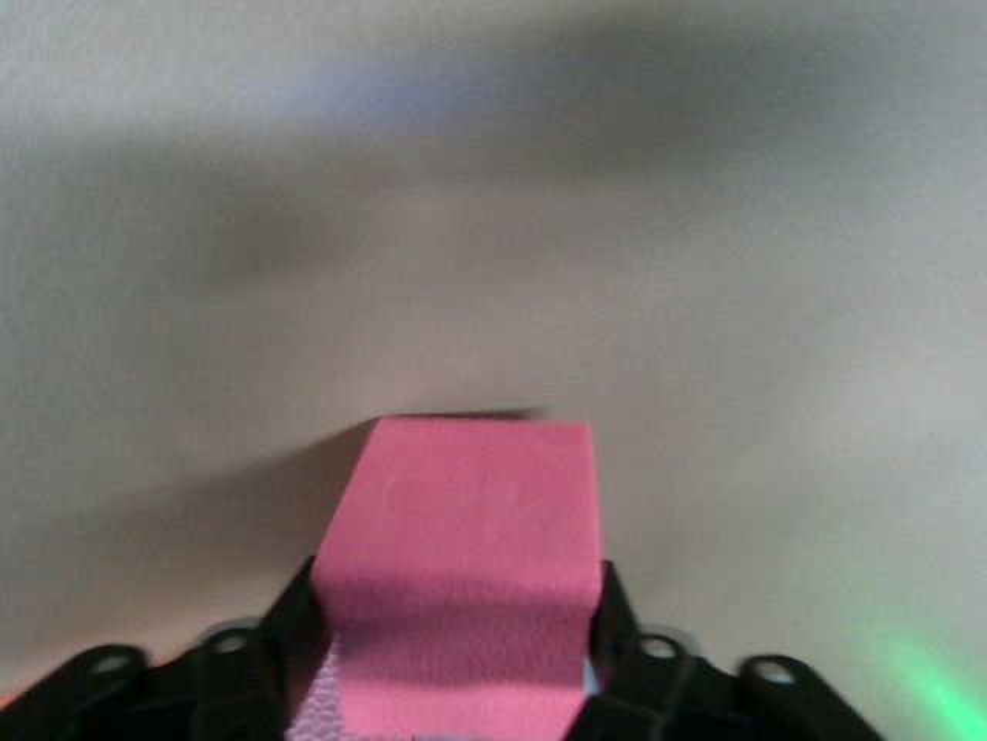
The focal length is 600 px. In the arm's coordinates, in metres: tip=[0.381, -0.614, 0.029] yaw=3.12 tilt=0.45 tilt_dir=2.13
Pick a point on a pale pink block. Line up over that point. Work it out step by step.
Pale pink block: pixel (457, 570)
Going straight down, the gripper lands at: (460, 603)
Error right in the image ≈ -0.005 m
Error up in the image ≈ 0.035 m
Image right, in the arm's axes = (cos(yaw), sin(yaw)) = (cos(3.12), sin(3.12)) = (-1.000, 0.022)
Image up, in the arm's axes = (-sin(yaw), cos(yaw)) = (-0.022, -1.000)
Move = error right × image right + error up × image up = -0.005 × (-1.000, 0.022) + 0.035 × (-0.022, -1.000) = (0.004, -0.035) m
Target = tip + move = (0.381, -0.614) + (0.004, -0.035) = (0.385, -0.649) m
Distance to move = √(0.004² + (-0.035)²) = 0.035 m
Lined up before moving (within 0.02 m)? 0.035 ≥ 0.02, so no
